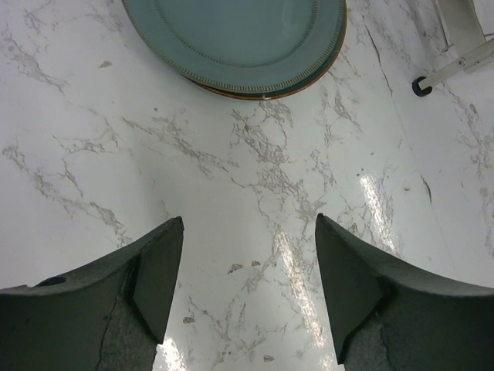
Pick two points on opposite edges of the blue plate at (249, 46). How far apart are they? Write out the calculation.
True size ≈ 17.9 cm
Edges: (149, 46), (334, 46)
Size in the image = 334 − 149 = 185 px
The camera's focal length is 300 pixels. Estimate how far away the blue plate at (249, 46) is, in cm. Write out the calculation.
Distance from the camera = focal length × true size ÷ size in the image = 300 × 17.9 ÷ 185 = 29.0 cm
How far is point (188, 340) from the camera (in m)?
0.27
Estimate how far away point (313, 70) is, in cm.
29.6
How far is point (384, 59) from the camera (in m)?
0.36
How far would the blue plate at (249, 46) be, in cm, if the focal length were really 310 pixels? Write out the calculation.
Distance from the camera = focal length × true size ÷ size in the image = 310 × 17.9 ÷ 185 = 30.0 cm
